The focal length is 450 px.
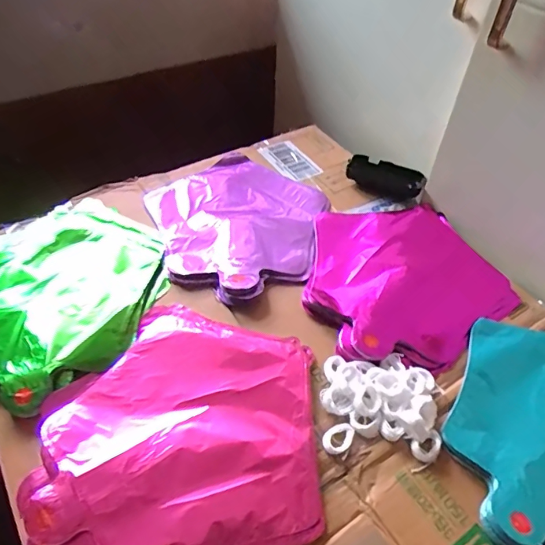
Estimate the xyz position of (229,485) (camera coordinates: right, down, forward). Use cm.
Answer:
(-3.6, 17.7, 37.5)

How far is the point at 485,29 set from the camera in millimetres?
473

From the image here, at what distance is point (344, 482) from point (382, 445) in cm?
5.0

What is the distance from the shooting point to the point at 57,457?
38.2 centimetres

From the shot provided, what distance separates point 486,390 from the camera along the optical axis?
44.6 centimetres

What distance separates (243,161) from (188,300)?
277mm

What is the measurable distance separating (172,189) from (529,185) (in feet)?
1.539

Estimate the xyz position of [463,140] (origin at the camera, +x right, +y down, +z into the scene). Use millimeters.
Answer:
(240, -166, 570)

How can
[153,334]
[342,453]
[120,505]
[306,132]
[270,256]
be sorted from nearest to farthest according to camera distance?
[120,505] → [342,453] → [153,334] → [270,256] → [306,132]

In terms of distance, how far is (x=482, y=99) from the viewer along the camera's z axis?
52.7 cm

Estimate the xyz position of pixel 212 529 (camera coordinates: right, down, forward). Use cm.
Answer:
(-4.7, 20.2, 35.5)

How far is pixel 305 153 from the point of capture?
0.742 meters

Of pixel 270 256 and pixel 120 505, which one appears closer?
pixel 120 505

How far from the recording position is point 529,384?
452 mm

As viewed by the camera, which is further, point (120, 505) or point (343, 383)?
point (343, 383)

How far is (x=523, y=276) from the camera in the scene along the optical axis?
0.611 metres

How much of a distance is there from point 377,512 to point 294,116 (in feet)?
3.131

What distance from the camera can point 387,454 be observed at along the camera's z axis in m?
0.408

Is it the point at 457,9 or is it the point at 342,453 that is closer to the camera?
the point at 342,453

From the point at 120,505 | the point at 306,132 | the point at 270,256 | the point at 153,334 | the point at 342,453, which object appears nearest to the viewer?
the point at 120,505

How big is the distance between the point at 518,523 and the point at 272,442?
0.658ft

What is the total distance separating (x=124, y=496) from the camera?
0.364 meters

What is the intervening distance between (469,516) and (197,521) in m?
0.223
